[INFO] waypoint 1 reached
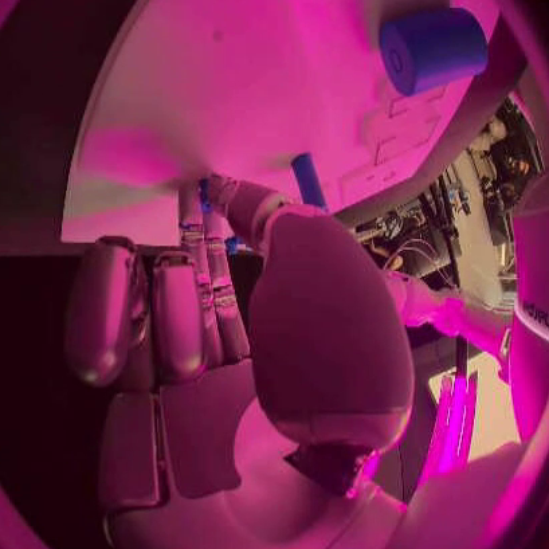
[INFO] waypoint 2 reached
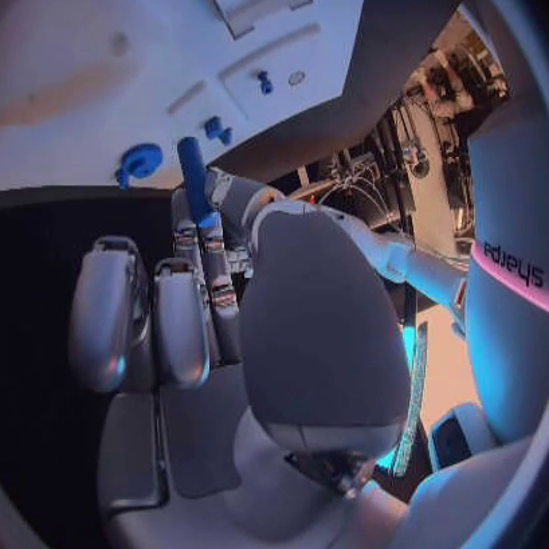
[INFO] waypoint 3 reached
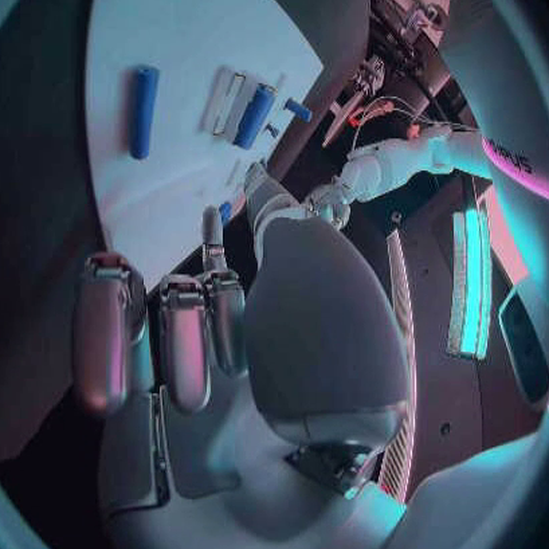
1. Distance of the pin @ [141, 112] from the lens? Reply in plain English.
The camera is 6.6 centimeters from the pin @ [141, 112].
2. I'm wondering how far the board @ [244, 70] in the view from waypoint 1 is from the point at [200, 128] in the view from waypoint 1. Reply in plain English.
About 3.4 centimeters, straight-line.
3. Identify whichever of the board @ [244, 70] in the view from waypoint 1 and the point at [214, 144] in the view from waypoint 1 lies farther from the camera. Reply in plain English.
Farther: the point at [214, 144] in the view from waypoint 1
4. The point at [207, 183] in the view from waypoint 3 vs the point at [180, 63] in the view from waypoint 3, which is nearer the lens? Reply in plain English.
Pretty sure it's the point at [180, 63] in the view from waypoint 3.
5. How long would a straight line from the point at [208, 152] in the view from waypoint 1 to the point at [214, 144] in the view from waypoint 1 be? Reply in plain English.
Roughly 0.6 centimeters in a straight line.
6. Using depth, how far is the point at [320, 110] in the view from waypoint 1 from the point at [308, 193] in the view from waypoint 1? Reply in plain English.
Around 4.7 centimeters, point to point.
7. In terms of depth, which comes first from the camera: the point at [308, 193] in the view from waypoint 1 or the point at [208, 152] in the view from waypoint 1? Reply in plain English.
The point at [208, 152] in the view from waypoint 1, by the look of it.
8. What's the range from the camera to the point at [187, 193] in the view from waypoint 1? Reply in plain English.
About 11.3 centimeters.
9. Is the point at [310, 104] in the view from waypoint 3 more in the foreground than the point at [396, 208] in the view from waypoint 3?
yes
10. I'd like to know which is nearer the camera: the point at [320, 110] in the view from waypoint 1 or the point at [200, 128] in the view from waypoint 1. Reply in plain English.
Closer: the point at [200, 128] in the view from waypoint 1
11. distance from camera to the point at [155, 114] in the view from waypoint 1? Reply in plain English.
The camera is 5.5 centimeters from the point at [155, 114] in the view from waypoint 1.
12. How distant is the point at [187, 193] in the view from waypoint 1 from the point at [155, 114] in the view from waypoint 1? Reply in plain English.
Somewhere around 6.0 centimeters.
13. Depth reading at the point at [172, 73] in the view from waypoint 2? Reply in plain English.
Approximately 10.3 centimeters.
